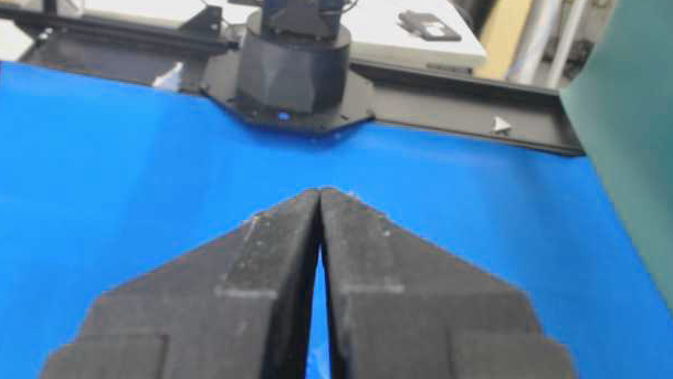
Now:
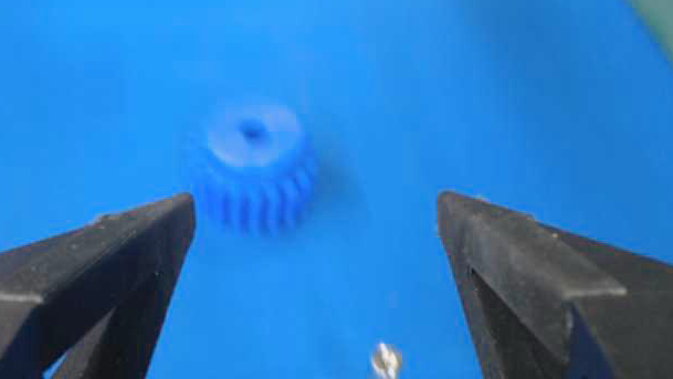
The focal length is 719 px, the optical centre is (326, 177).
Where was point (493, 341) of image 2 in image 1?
on the gripper
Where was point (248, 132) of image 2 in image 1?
hidden
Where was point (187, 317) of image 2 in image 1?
out of view
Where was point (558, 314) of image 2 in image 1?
on the gripper
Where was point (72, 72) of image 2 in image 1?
hidden
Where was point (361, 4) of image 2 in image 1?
hidden
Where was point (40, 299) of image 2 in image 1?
on the gripper
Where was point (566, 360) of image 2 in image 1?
on the gripper
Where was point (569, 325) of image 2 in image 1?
on the gripper
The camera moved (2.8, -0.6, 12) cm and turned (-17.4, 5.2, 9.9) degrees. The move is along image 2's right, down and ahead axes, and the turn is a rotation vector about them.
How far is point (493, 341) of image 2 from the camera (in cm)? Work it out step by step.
Same point in image 1: it moves with the camera, so can't triangulate
Depth ~ 13.1 cm
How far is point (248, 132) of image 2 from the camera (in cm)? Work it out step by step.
Same point in image 1: hidden, so can't triangulate
Depth ~ 35.3 cm
